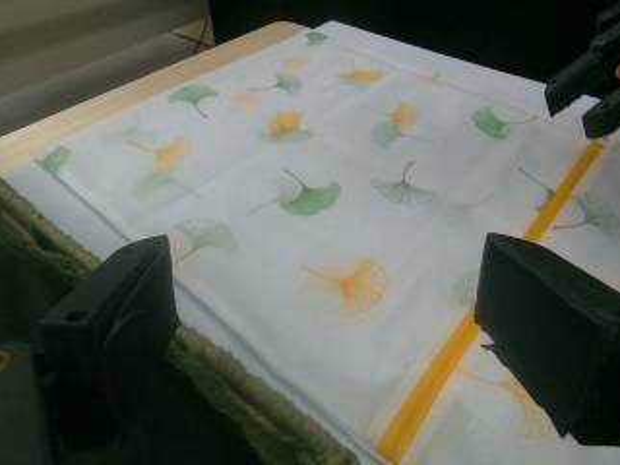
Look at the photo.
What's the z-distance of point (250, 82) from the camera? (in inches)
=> The depth is 19.2 in.
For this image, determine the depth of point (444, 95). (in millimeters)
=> Roughly 478 mm.
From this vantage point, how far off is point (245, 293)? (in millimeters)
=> Depth: 284 mm.
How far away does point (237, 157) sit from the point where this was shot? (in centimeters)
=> Approximately 38.6 cm.
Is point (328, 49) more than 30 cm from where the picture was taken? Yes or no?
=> Yes
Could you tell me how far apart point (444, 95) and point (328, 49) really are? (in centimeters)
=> Roughly 17.0 cm.
